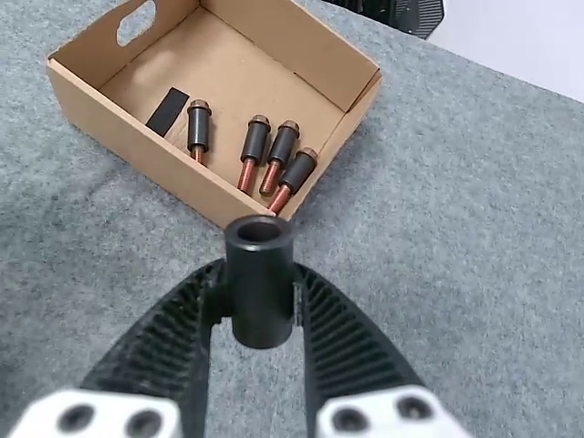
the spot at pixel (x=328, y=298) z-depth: 11.5 centimeters
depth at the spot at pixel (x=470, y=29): 87.8 centimeters
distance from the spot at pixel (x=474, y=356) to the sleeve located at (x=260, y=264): 33.3 centimeters
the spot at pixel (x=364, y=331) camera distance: 10.1 centimeters
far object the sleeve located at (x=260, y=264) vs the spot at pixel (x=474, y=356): The spot at pixel (x=474, y=356)
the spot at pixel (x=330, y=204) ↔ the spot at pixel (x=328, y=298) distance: 26.6 centimeters
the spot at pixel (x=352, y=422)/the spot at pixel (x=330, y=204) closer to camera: The spot at pixel (x=352, y=422)
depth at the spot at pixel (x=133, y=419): 7.5 centimeters
